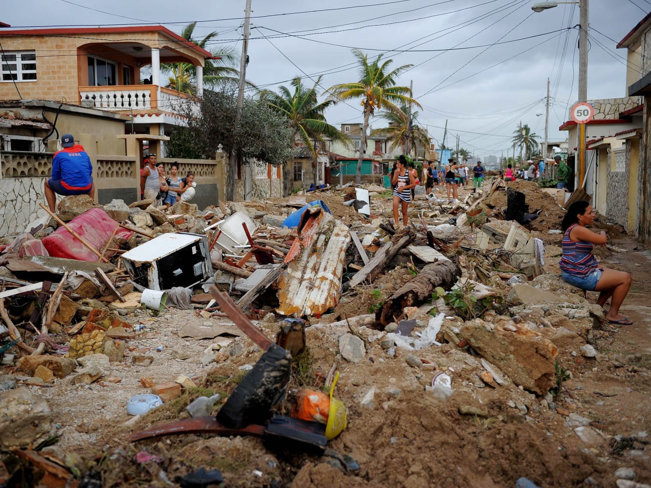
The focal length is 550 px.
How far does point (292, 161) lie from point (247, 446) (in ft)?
125

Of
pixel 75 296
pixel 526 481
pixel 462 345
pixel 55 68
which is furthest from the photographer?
pixel 55 68

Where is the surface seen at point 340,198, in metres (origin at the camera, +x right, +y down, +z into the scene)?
(0.55, -1.65, 19.73)

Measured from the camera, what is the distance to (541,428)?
392cm

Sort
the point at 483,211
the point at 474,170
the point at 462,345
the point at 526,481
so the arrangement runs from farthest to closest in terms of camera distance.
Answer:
the point at 474,170, the point at 483,211, the point at 462,345, the point at 526,481

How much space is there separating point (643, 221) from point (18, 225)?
44.6ft

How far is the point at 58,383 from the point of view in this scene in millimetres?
4704

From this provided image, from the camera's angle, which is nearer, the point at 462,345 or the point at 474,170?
the point at 462,345

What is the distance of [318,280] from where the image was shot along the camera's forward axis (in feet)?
24.2

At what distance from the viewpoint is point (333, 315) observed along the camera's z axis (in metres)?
6.69

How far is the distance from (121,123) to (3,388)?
1587 centimetres

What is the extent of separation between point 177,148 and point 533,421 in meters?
21.7

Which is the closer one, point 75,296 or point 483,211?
point 75,296

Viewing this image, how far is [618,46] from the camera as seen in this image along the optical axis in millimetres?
22269

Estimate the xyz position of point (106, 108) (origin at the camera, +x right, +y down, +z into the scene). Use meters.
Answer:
(-8.45, -5.25, 20.94)

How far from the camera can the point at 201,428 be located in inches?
134

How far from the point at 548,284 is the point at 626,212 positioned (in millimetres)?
9027

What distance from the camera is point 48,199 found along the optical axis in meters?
9.20

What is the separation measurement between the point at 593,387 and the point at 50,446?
4.21 metres

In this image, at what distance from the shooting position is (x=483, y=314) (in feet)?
18.5

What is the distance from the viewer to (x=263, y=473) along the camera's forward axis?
125 inches

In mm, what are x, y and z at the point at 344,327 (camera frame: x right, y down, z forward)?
(188, 828, 5391)

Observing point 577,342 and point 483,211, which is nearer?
point 577,342
